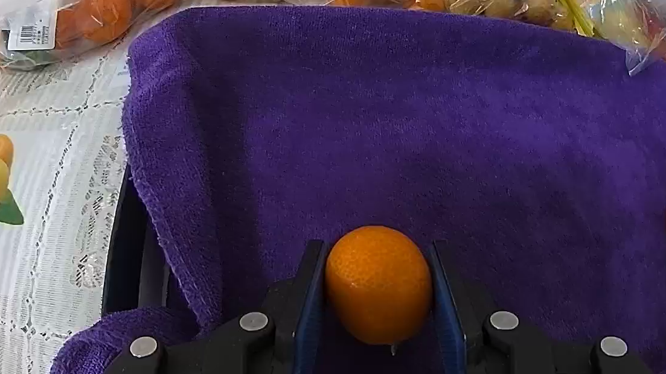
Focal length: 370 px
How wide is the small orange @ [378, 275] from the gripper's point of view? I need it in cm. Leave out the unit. 2.9
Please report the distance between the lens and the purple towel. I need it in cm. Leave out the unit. 16.4
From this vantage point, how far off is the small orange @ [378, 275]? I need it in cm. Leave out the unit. 9.6
